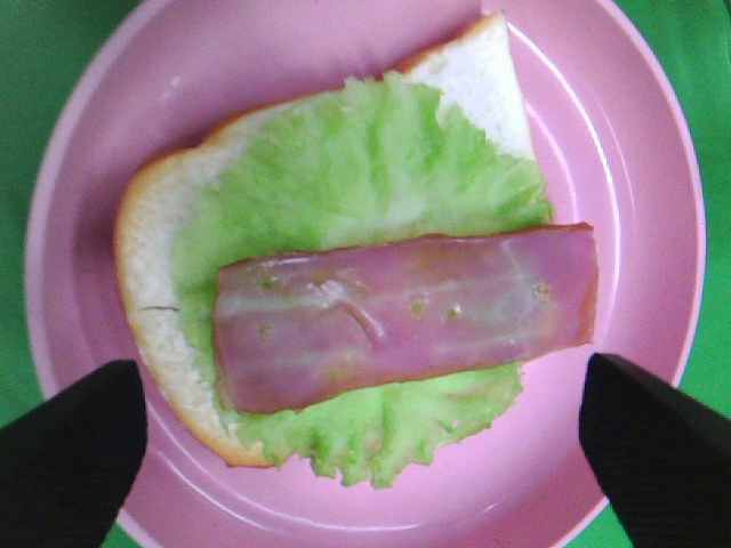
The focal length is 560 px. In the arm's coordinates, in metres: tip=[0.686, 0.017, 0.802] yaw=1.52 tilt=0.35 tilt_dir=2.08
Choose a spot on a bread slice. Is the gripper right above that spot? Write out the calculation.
Bread slice: at (471, 67)
Going straight down, the gripper lands at: (322, 343)
Offset right in the image ≈ 0.048 m
Offset up in the image ≈ 0.077 m
Image right, in the arm's axes = (cos(yaw), sin(yaw)) = (cos(1.52), sin(1.52)) = (0.051, 0.999)
Image up, in the arm's axes = (-sin(yaw), cos(yaw)) = (-0.999, 0.051)
Move = offset right * image right + offset up * image up = 0.048 * (0.051, 0.999) + 0.077 * (-0.999, 0.051) = (-0.074, 0.052) m
New position = tip + move = (0.686, 0.017) + (-0.074, 0.052) = (0.612, 0.069) m
Length of the move = sqrt((-0.074)^2 + 0.052^2) = 0.090 m
Lined up (within 0.02 m)? 0.090 >= 0.02, so no
